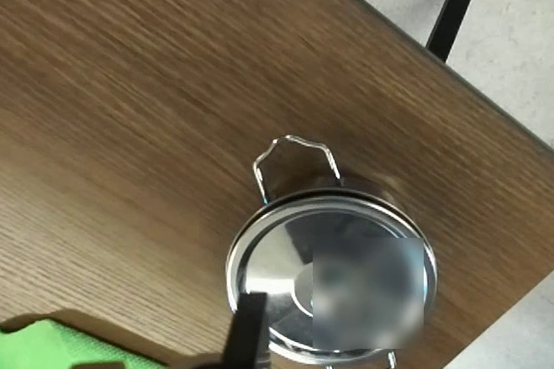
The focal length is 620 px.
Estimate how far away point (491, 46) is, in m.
0.905
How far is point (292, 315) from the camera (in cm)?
29.8
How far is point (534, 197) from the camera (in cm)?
29.6
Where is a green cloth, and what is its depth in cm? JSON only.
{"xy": [7, 368], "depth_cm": 36.1}
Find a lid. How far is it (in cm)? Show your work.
Position in the image: (331, 250)
Endpoints: (228, 287), (433, 265)
Apparent size = sqrt((433 - 228)**2 + (287 - 265)**2) = 206 px
Actual size ~ 9.8 cm
Depth = focal length * actual size / apparent size = 620 * 9.8 / 206 = 29.5 cm
